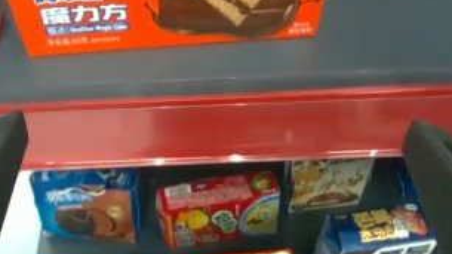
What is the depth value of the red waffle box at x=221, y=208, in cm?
About 58 cm
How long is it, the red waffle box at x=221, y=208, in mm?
About 143 mm
